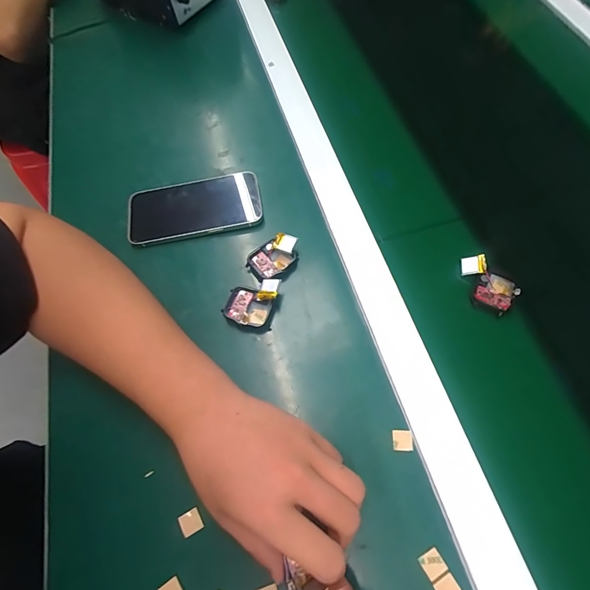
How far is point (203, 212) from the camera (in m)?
0.384
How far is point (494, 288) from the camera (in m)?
0.333
